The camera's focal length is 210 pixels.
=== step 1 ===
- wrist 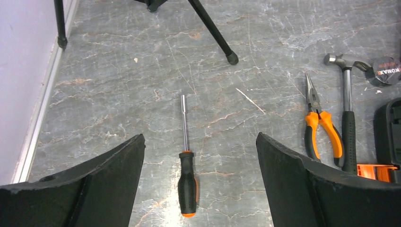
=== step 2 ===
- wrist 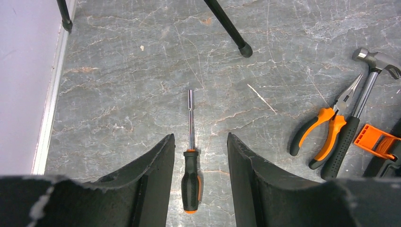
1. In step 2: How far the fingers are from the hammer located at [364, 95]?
About 0.31 meters from the hammer located at [364, 95].
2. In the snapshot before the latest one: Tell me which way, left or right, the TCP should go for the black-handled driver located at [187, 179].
Left!
